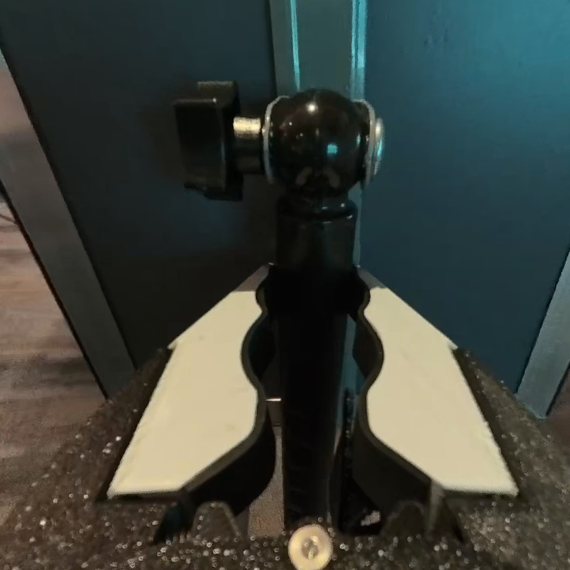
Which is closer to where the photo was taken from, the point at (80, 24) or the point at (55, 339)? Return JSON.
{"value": "point at (80, 24)"}
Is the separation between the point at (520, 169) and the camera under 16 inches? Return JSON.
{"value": false}
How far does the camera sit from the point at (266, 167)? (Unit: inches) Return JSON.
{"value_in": 4.1}
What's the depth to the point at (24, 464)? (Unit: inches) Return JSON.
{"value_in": 46.7}
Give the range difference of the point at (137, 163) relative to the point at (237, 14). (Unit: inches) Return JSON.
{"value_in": 3.6}
